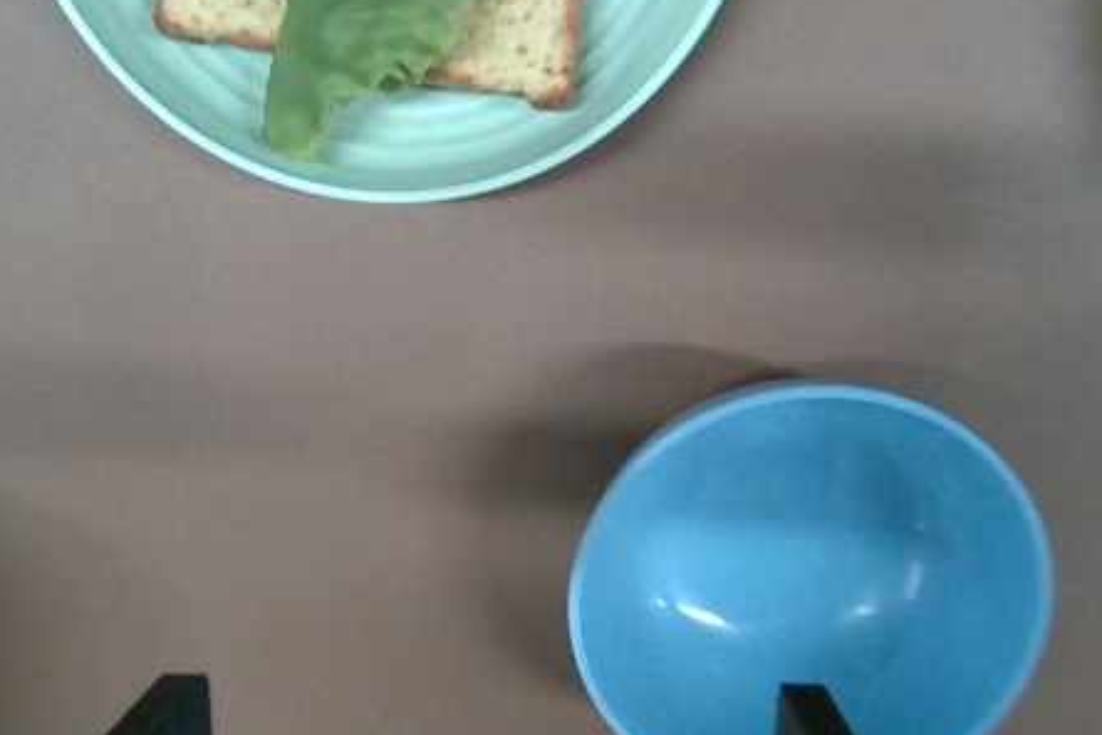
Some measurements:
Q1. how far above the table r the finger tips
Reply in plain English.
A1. The drop is 6.2 inches.

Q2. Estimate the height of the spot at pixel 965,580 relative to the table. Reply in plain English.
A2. Its height is 1.2 inches.

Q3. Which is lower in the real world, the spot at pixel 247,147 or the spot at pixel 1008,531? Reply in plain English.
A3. The spot at pixel 247,147 is lower.

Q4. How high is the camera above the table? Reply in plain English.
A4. The camera is at 11.7 inches.

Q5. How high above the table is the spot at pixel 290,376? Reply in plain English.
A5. It's 0.0 inches up.

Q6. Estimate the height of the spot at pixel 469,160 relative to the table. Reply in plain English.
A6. Its height is 0.6 inches.

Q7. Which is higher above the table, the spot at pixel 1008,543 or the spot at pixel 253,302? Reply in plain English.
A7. It's the spot at pixel 1008,543.

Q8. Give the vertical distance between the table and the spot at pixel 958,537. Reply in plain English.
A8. It's 1.0 inches up.

